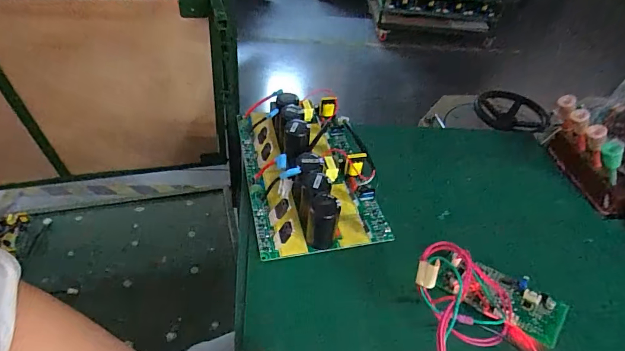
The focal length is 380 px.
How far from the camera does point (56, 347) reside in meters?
0.304

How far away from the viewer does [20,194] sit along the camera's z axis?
137.5 centimetres

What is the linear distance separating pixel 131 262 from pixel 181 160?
30.4 cm

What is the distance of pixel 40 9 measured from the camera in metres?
0.688

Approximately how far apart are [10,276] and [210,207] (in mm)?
830

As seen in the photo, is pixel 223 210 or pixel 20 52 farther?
pixel 223 210

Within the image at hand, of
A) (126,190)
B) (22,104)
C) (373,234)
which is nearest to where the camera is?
(373,234)

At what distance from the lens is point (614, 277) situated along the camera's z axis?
0.394m

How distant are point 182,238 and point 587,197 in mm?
952

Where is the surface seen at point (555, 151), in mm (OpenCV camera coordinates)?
(324, -32, 502)

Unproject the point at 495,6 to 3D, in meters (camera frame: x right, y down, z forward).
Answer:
(1.134, -1.046, 2.331)

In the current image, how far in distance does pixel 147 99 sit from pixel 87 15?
8.45 inches

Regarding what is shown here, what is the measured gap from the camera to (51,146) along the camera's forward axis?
35.70 inches

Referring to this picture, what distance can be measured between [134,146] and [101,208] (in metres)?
0.289

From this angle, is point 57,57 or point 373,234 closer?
point 373,234

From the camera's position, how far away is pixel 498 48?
2.430 meters

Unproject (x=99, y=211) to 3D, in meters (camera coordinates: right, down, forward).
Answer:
(-0.630, 0.106, 1.115)

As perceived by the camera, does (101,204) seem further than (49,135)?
Yes

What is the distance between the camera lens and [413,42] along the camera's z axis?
2.585 meters

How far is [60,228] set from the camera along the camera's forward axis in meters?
1.047

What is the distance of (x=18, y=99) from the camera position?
31.34 inches

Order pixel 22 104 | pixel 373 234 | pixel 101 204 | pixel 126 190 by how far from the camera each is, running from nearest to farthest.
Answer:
1. pixel 373 234
2. pixel 22 104
3. pixel 101 204
4. pixel 126 190

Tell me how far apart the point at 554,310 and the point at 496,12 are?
249.0cm
